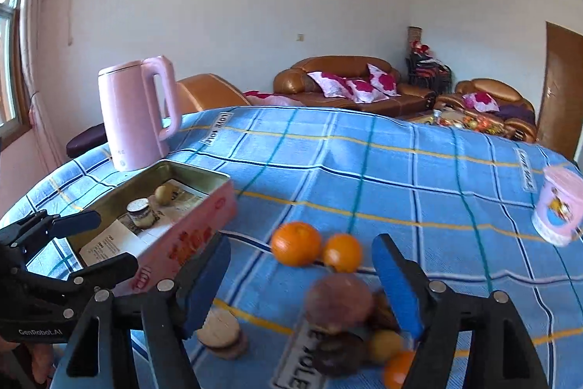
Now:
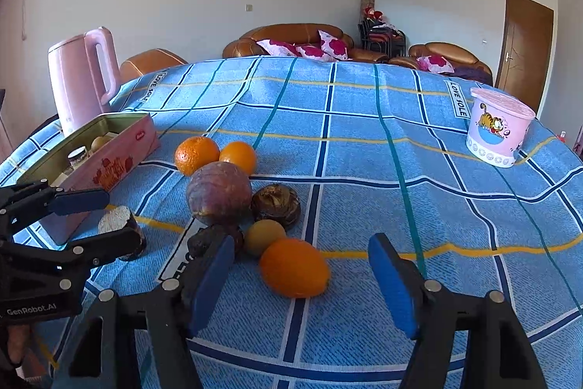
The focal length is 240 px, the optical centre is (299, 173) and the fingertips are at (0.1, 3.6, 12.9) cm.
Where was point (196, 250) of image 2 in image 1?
[326, 367]
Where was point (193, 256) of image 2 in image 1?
[319, 370]
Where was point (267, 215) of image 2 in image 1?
[385, 325]
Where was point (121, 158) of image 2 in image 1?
[200, 230]
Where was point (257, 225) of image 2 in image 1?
[379, 339]
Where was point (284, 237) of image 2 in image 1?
[403, 348]
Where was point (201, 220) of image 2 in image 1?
[322, 331]
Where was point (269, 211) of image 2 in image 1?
[387, 321]
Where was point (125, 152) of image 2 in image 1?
[203, 223]
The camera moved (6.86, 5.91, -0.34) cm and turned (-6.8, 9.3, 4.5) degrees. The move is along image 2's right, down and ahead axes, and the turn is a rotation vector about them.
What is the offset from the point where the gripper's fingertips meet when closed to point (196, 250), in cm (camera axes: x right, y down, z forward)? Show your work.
Match in image 1: (326, 367)
Lens distortion: too large to triangulate
Estimated depth ≈ 13.5 cm
Right of the camera ≈ -6.4 cm
Down from the camera ≈ 4.8 cm
From the fingertips = (right, down, depth) - fingertips = (-6.4, 4.8, 13.5) - (0.1, 3.6, 12.9) = (-6.5, 1.2, 0.6) cm
Would the fingertips close on that exact spot? no
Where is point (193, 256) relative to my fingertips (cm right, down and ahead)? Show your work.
Match in image 1: (319, 370)
Lens distortion: too large to triangulate
Estimated depth ≈ 13.6 cm
Right of the camera ≈ -6.7 cm
Down from the camera ≈ 5.3 cm
From the fingertips = (right, down, depth) - fingertips = (-6.7, 5.3, 13.6) - (0.1, 3.6, 12.9) = (-6.8, 1.7, 0.7) cm
Would the fingertips close on that exact spot? no
